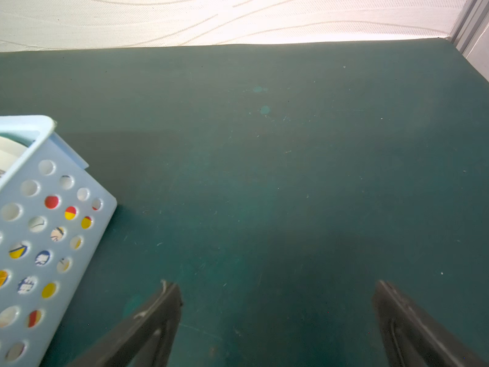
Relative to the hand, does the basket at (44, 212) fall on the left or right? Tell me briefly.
Relative to the end effector, the basket at (44, 212) falls on the left.
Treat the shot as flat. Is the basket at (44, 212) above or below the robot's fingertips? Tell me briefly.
In the shot, the basket at (44, 212) is above the robot's fingertips.
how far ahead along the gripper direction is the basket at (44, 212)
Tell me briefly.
The approach-axis offset between the TCP and the basket at (44, 212) is 4 cm.
